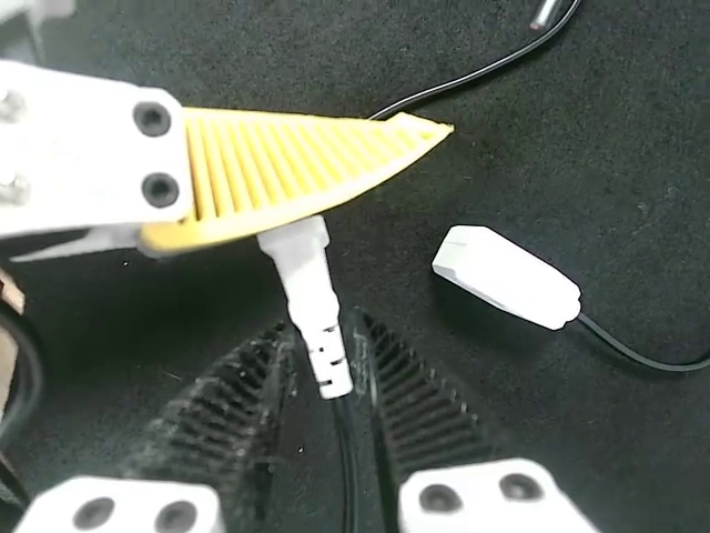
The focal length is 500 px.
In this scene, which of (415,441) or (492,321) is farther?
(492,321)

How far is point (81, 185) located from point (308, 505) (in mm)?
178

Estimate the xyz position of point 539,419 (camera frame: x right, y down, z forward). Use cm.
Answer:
(7.9, 6.6, 21.0)

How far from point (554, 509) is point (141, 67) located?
0.199m

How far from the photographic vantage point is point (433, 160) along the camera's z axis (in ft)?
0.667

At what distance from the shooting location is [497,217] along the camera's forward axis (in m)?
0.205

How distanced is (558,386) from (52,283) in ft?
0.679

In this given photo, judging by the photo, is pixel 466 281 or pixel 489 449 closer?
pixel 489 449

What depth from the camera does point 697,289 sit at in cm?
21.1

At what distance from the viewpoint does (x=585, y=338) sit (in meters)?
0.209

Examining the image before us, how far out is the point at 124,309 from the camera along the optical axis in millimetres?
199

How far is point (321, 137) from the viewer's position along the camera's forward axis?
96 mm

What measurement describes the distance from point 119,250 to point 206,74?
7.7cm

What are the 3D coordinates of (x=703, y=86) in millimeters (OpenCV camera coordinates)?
(147, -72, 208)

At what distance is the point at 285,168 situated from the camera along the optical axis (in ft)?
0.297

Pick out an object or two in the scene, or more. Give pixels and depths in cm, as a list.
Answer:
- white oblong socket (505, 279): 17.6 cm
- white plastic two-prong plug (308, 279): 11.3 cm

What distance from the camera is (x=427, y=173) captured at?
0.203 metres

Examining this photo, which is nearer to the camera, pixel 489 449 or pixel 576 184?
pixel 489 449
